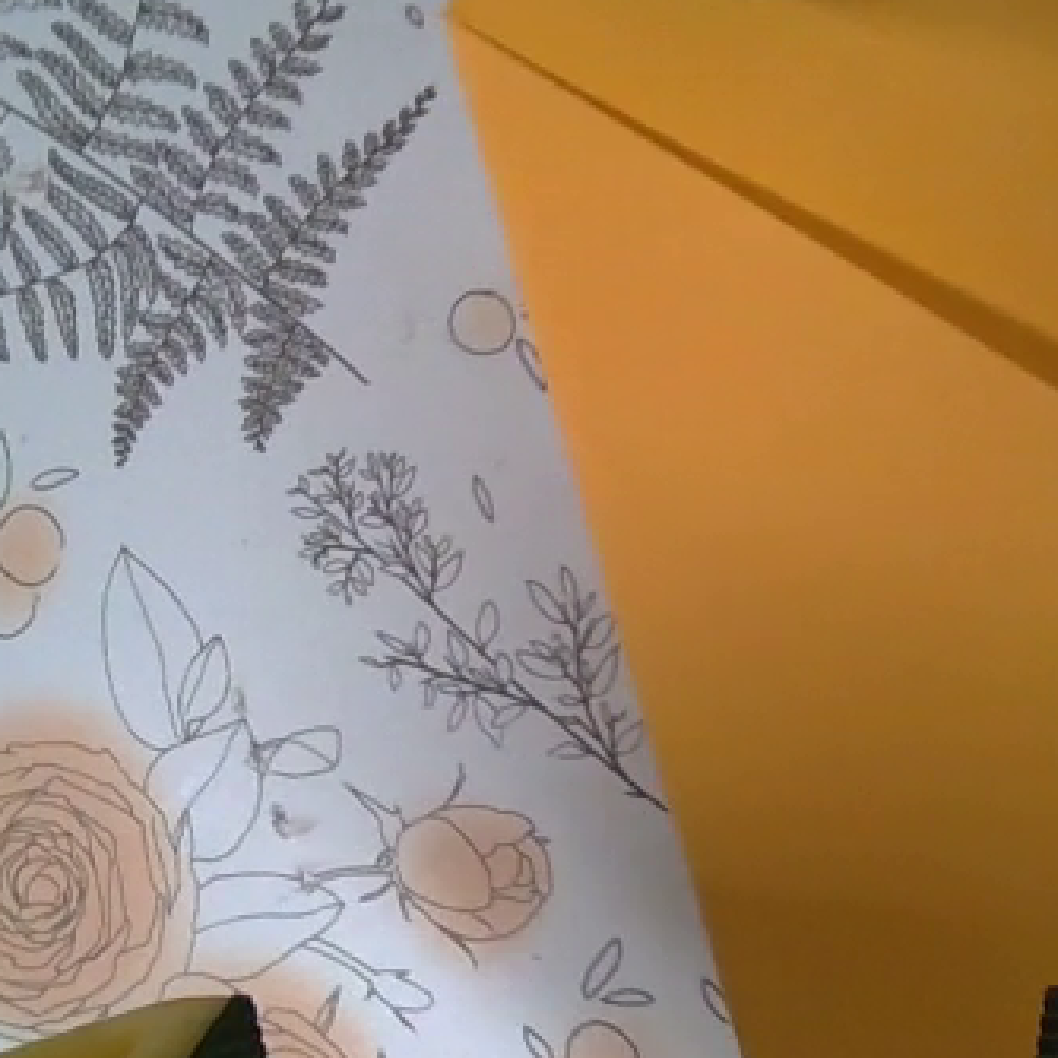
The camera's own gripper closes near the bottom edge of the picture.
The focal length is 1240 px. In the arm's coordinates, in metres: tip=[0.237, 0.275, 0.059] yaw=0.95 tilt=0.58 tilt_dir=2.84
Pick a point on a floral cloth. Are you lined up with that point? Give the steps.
Floral cloth: at (30, 391)
Spot straight below the gripper: (730, 944)
Gap right in the picture ≈ -0.090 m
Gap up in the picture ≈ 0.068 m
Picture right, in the arm's axes = (cos(yaw), sin(yaw)) = (cos(0.95), sin(0.95)) = (0.582, 0.813)
Picture up, in the arm's axes = (-sin(yaw), cos(yaw)) = (-0.813, 0.582)
Move = gap right * picture right + gap up * picture up = -0.090 * (0.582, 0.813) + 0.068 * (-0.813, 0.582) = (-0.108, -0.034) m
Target = tip + move = (0.237, 0.275) + (-0.108, -0.034) = (0.129, 0.241) m
Distance to move = sqrt((-0.108)^2 + (-0.034)^2) = 0.113 m
Lined up (within 0.02 m)? 0.113 >= 0.02, so no
